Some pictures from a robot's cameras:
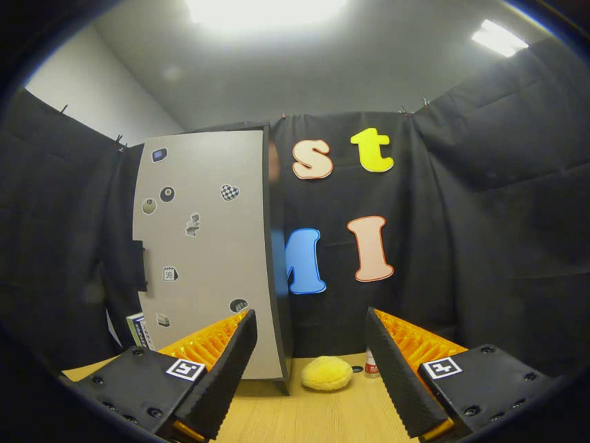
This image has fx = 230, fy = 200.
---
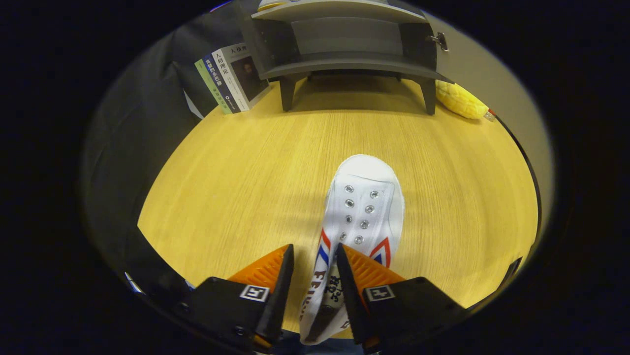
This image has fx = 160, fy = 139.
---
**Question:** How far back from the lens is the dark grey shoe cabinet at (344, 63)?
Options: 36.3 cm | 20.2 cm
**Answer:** 20.2 cm

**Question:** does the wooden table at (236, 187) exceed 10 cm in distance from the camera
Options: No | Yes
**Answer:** Yes

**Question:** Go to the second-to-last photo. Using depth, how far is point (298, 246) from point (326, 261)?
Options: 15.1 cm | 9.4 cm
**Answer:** 15.1 cm

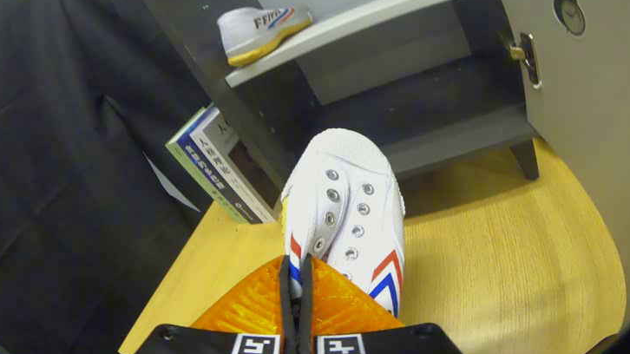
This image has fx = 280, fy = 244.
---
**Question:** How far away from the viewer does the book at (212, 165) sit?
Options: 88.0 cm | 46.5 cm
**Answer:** 46.5 cm

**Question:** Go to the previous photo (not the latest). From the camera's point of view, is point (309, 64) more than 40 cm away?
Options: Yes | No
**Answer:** No

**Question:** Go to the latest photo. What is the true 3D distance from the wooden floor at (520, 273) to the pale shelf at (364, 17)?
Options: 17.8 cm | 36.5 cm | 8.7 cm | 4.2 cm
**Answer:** 36.5 cm

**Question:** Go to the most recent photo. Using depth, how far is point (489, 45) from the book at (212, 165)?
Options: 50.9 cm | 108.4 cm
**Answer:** 50.9 cm

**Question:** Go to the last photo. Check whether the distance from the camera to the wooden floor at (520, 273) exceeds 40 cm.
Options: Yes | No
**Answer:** No

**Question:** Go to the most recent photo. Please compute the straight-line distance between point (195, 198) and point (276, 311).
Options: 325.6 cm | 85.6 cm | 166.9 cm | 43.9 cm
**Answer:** 85.6 cm

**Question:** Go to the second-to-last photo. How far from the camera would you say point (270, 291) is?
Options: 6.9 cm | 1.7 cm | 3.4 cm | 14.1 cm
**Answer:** 6.9 cm

